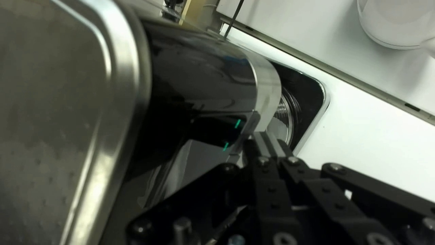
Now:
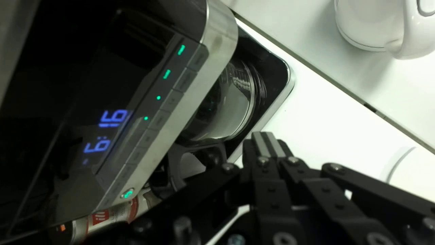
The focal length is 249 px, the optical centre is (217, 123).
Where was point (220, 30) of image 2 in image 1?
[267, 89]
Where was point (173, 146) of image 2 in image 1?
hidden
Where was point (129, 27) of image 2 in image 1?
[198, 128]
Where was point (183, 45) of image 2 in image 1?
[239, 119]
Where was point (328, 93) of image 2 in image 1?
[367, 103]
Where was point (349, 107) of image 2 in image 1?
[393, 116]
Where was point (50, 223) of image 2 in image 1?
out of view
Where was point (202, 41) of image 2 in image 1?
[254, 109]
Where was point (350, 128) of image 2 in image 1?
[397, 138]
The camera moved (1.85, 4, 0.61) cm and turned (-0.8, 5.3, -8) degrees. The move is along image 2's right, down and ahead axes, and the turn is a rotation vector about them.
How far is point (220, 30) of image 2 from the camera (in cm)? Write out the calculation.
Same point in image 1: (267, 89)
Lens distortion: small
Corrected for the turn = (267, 89) rotated by (0.8, -5.3, 8) degrees = (248, 92)
Parallax in y = 92 - 30 = 62 px
Pixels from centre = 92 - 123 = -31 px
Depth = (focal length · move down - pixels from centre · move ahead) / parallax = (249 · 4 - (-31) · 0.61) / 62 = (996 - (-18.91)) / 62 = 1014.91 / 62 = 16.4 cm
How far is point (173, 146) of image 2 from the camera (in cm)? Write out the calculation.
Same point in image 1: hidden, so can't triangulate
Depth by eye ≈ 26.4 cm
